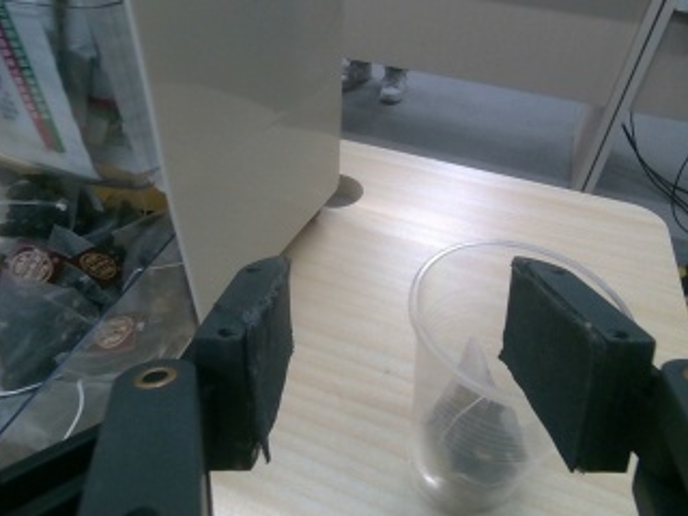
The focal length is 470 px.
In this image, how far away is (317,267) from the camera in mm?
296

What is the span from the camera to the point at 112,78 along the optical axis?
151mm

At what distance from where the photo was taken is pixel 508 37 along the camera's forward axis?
1305 mm

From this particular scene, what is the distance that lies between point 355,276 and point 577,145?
1.675m

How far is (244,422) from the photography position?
73mm

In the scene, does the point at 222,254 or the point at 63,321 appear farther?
the point at 222,254

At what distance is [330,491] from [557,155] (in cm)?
181.1

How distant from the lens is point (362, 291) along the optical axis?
28.2 cm

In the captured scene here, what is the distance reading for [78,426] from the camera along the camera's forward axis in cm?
16.7

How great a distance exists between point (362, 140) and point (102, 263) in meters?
1.641

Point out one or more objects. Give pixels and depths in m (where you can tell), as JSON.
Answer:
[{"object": "clear plastic cup", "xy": [471, 428]}, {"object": "tabletop", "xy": [418, 203], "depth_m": 0.356}, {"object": "dispenser", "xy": [233, 130], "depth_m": 0.193}, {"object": "clear bin", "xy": [39, 312]}]

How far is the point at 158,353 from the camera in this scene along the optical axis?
0.651ft

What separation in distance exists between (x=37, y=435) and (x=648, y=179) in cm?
187.8

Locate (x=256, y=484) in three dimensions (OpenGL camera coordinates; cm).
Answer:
(-3.6, -9.4, -19.5)

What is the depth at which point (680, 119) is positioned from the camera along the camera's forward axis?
1.255 meters

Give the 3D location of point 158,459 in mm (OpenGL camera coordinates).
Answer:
(-21, -22, -52)

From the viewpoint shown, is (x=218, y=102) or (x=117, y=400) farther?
(x=218, y=102)

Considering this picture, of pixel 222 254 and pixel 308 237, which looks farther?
pixel 308 237
